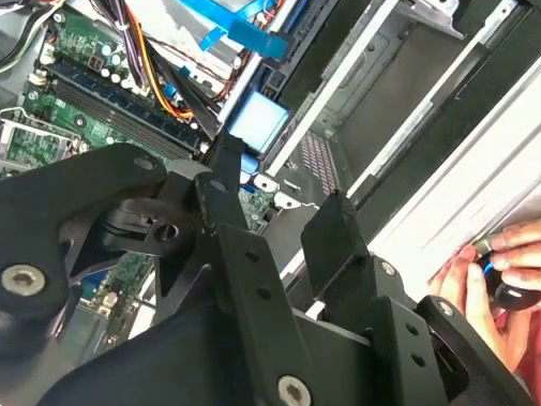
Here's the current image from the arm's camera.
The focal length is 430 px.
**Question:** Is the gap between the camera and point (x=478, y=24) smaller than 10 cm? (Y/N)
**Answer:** N

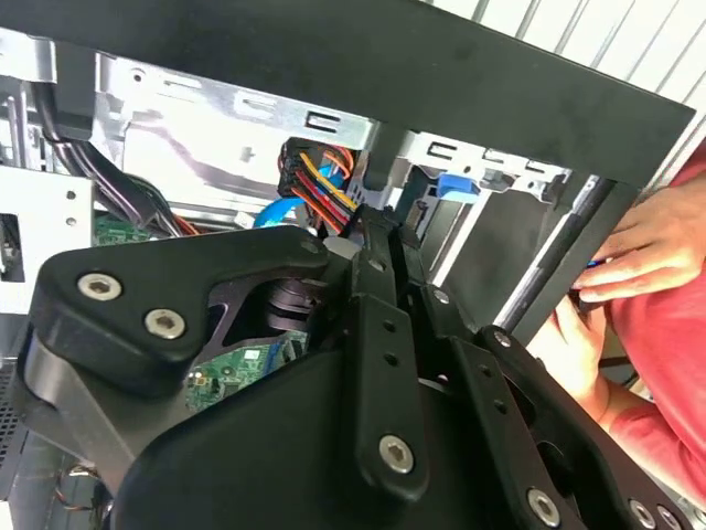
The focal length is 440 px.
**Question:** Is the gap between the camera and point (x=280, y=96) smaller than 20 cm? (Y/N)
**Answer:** Y

